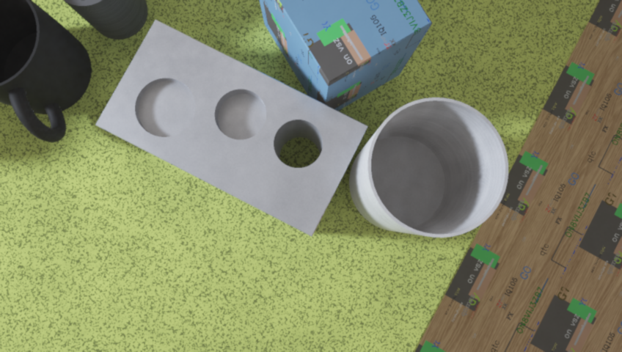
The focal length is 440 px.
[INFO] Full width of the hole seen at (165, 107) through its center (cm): 4.0
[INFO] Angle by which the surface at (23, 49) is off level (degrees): 0
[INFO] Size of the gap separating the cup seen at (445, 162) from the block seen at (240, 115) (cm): 0.4
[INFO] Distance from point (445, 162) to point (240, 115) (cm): 15.7
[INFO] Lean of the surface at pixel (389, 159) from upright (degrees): 90
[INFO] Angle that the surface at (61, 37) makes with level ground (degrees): 89
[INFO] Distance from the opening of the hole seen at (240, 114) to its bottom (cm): 1.1
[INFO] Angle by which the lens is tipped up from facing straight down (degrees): 6
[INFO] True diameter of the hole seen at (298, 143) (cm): 3.2
